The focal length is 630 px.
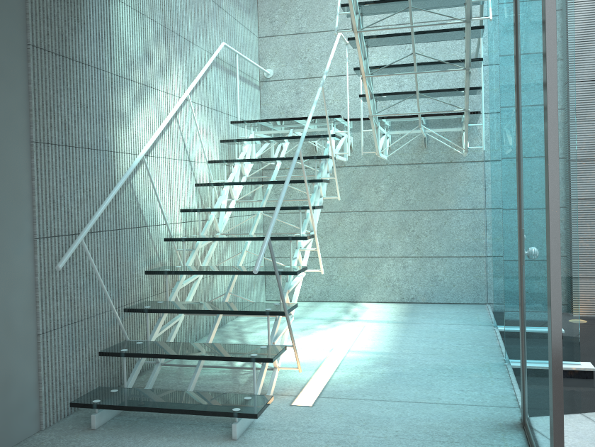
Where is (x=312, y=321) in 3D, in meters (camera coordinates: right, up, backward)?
(0.11, -0.75, -4.84)

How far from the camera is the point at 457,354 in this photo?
12.2 ft

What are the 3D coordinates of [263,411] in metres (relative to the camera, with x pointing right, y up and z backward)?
(-0.14, -0.75, -2.54)

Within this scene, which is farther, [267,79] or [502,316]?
[267,79]

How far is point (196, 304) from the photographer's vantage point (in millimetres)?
3164

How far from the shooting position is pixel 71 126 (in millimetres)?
2880

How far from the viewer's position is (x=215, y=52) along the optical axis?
4404mm

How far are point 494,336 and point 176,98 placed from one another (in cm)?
259

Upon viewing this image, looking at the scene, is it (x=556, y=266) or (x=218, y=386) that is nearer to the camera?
(x=556, y=266)

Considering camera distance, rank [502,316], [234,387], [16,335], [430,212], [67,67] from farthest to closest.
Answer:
[430,212] → [502,316] → [234,387] → [67,67] → [16,335]

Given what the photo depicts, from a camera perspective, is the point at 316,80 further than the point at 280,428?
Yes

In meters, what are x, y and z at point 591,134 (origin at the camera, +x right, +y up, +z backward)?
(2.31, 0.70, -4.94)

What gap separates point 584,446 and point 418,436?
0.60m

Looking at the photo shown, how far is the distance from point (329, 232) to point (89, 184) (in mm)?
2943

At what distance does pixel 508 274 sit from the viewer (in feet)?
10.4

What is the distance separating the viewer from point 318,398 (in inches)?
118

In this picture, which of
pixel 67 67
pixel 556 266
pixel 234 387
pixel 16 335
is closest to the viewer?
pixel 556 266

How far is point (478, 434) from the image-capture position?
2496 mm

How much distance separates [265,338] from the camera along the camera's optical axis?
14.1ft

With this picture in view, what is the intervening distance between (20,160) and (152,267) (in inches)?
49.0

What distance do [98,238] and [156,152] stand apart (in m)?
0.81

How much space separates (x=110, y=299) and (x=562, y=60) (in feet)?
8.75

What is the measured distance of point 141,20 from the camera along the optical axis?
3.54 m
